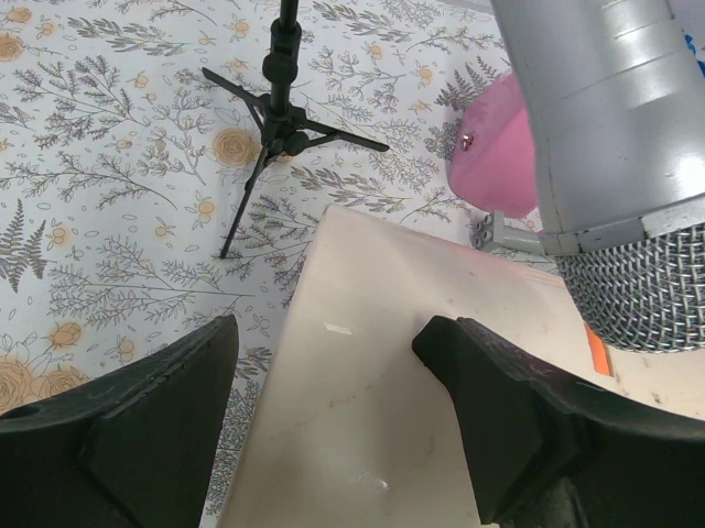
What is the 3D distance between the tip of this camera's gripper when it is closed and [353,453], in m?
0.038

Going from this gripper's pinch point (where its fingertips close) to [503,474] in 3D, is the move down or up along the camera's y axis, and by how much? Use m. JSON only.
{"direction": "down", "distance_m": 0.024}

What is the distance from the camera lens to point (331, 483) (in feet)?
0.413

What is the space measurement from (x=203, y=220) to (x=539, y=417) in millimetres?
362

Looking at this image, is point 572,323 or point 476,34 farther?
point 476,34

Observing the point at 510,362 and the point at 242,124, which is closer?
the point at 510,362

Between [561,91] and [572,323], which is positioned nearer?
[561,91]

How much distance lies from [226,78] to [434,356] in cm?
39.7

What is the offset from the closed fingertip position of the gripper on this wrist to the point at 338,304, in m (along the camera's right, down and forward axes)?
(0.000, -0.008, -0.001)

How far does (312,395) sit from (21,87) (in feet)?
1.425

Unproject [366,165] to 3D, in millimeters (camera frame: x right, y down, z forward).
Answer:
(13, -94, 452)

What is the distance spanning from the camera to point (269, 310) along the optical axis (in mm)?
389

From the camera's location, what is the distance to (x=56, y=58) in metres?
0.421

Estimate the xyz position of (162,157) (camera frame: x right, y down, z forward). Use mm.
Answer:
(-167, -93, 412)

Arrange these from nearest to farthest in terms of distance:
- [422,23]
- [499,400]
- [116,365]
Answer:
1. [499,400]
2. [116,365]
3. [422,23]

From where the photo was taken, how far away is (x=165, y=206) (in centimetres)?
39.9

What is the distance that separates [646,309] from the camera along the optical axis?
0.338 ft

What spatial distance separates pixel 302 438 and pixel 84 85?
424mm

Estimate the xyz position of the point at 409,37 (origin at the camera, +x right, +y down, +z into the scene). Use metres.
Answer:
(0.061, -0.245, 0.515)

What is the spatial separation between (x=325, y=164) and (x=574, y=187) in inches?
13.92

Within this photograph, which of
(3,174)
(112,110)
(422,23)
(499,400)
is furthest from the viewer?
(422,23)

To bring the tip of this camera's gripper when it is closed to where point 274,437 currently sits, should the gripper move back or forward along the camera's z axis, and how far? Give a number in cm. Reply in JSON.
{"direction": "back", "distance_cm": 2.3}

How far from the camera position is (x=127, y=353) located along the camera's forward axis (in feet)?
1.169

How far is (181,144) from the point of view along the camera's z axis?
41.9cm

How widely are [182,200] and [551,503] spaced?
1.257ft

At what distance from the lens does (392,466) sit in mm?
131

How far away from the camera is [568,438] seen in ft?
0.238
